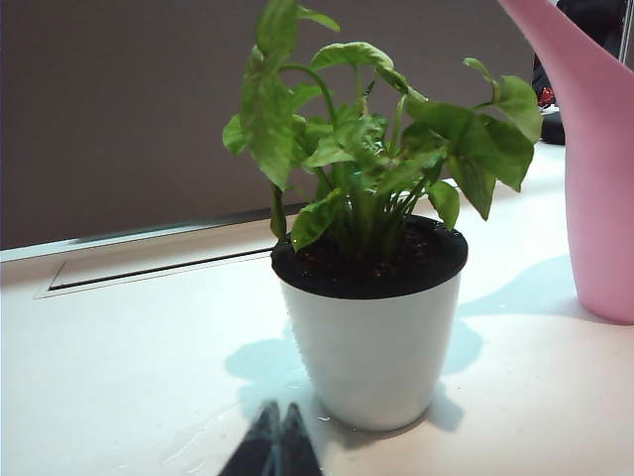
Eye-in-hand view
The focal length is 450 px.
please estimate depth for point <390, 318>
(a) 0.048m
(b) 0.148m
(c) 0.085m
(d) 0.260m
(d)
Relative to the camera, is point <614, 252> nearer than point <242, 60>?
(a) No
(b) Yes
(b)
What depth would a depth sensor at the camera report for point <14, 85>?
(a) 1.158m
(b) 0.292m
(c) 0.581m
(c)
Determine the distance from point <532, 319> to point <390, 318>.
(a) 0.238m
(b) 0.119m
(a)
